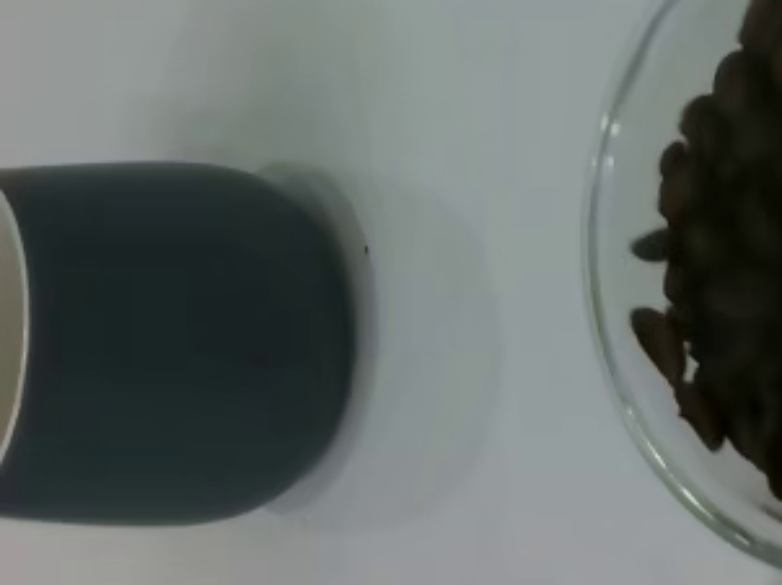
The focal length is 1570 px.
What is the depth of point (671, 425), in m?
0.220
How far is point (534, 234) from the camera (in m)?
0.353
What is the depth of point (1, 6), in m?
0.585
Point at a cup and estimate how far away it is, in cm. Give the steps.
Position in the image: (130, 337)
Edge pixels: (125, 164), (125, 524)
Span in pixels = 524 - 164 = 360 px
Physical span: about 8.6 cm
Distance = focal length * physical span / span in pixels = 1570 * 8.6 / 360 = 37.5 cm
